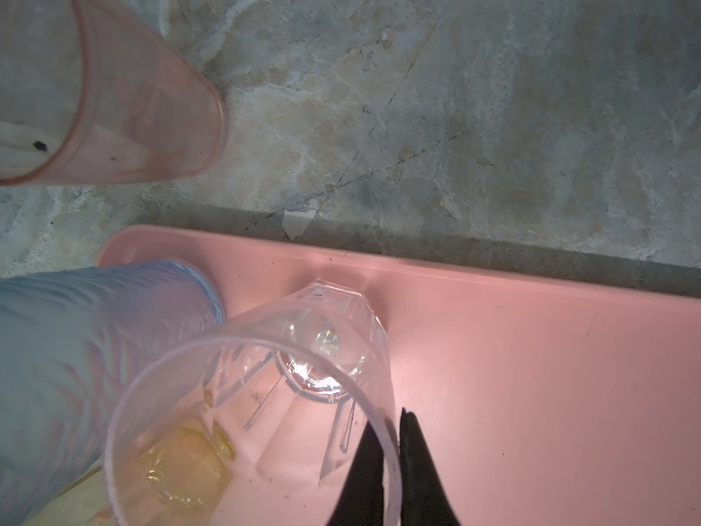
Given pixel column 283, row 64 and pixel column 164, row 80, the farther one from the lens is pixel column 283, row 64.
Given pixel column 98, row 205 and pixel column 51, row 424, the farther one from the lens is pixel column 98, row 205.
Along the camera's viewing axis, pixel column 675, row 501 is 14.2 cm out.
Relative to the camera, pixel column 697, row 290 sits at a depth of 12.7 cm.
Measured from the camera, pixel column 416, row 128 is 14.8 cm away.
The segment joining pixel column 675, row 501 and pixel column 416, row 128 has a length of 23.8 cm.
